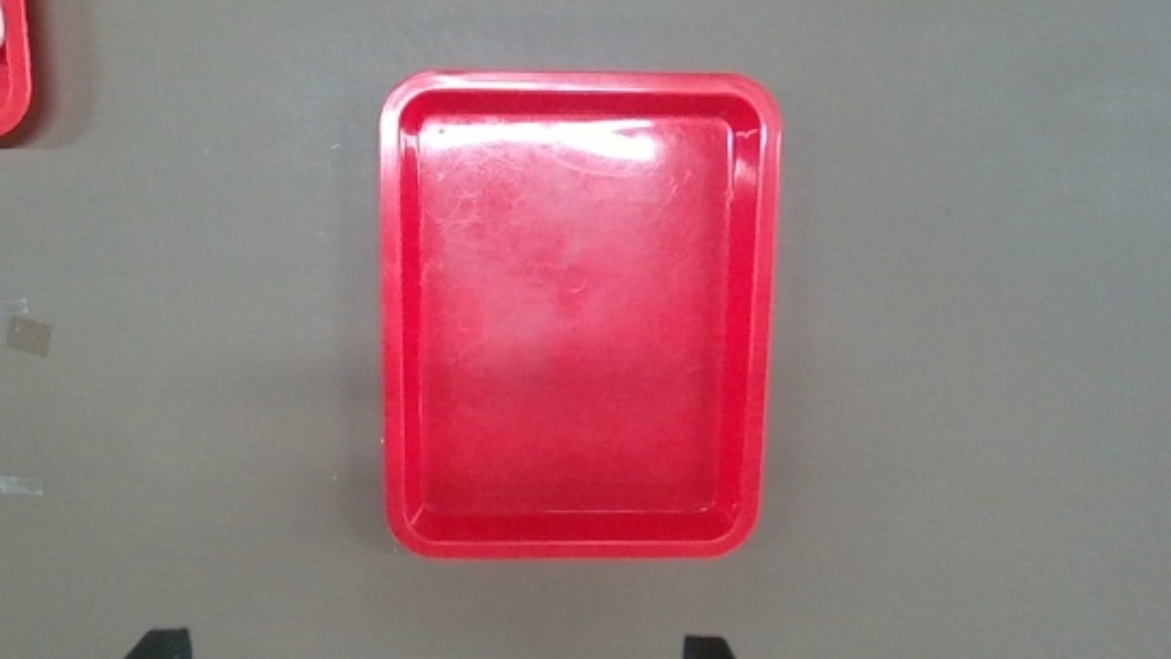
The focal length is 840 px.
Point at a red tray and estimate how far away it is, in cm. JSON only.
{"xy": [577, 218], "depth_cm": 58.3}
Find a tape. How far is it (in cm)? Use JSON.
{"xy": [13, 485], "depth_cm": 60.9}
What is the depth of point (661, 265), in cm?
58.9
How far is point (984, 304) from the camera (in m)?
0.598
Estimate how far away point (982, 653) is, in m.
0.641
